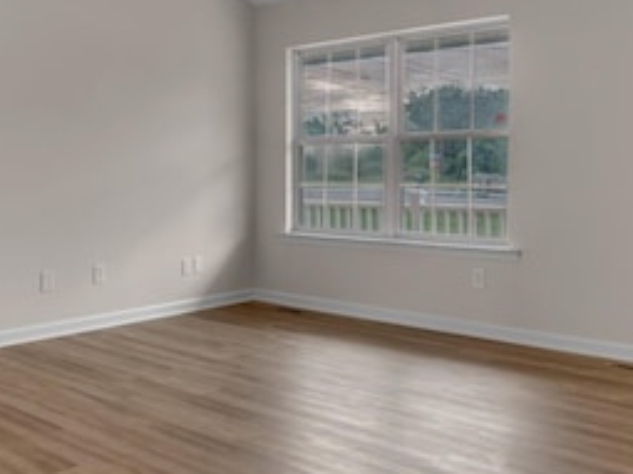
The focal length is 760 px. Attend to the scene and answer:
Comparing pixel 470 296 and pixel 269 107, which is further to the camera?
pixel 269 107

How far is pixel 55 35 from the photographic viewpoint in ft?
16.2

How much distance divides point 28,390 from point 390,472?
200 centimetres

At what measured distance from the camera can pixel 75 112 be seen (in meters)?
5.09

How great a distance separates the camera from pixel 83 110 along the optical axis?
514 centimetres

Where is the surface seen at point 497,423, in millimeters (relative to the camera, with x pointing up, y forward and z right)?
(-838, 3581, 803)

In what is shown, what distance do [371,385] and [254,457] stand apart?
119cm

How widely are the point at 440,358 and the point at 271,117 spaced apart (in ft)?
8.90

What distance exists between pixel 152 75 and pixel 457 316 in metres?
2.86

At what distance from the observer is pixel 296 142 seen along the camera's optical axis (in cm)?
643

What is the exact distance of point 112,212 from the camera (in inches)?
212

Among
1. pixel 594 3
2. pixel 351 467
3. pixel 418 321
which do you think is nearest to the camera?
pixel 351 467

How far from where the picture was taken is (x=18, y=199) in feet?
15.7

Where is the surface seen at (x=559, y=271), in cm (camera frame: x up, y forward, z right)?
(-21, 501, 152)

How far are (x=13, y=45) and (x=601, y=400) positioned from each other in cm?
401

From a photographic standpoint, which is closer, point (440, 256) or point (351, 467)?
point (351, 467)

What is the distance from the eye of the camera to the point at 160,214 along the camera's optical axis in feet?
18.8

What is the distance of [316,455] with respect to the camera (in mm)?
3137

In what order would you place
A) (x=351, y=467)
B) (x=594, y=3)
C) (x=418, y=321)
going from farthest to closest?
1. (x=418, y=321)
2. (x=594, y=3)
3. (x=351, y=467)

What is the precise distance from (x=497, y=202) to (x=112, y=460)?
3324 millimetres

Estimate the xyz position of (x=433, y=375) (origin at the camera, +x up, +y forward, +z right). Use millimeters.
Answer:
(-769, 4356, 629)

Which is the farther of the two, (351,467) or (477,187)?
(477,187)

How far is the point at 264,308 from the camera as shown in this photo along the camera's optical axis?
628 centimetres
